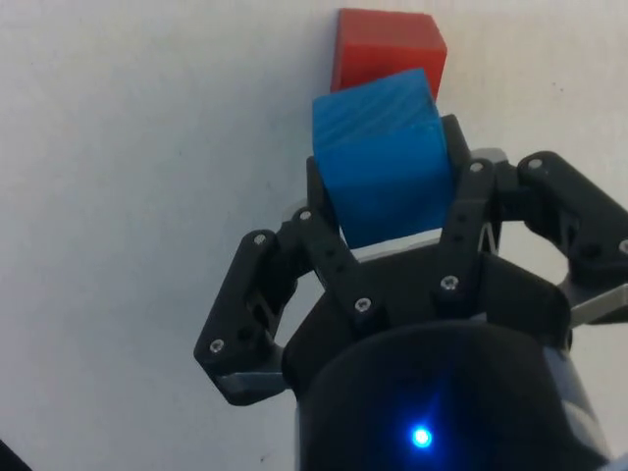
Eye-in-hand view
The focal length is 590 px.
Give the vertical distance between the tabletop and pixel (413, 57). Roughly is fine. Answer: 5 centimetres.
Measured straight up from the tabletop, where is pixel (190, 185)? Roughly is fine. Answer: 0 centimetres.
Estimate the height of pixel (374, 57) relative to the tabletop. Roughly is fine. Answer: 5 centimetres.
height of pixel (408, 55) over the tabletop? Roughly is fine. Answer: 5 centimetres.
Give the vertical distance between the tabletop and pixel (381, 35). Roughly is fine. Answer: 4 centimetres.
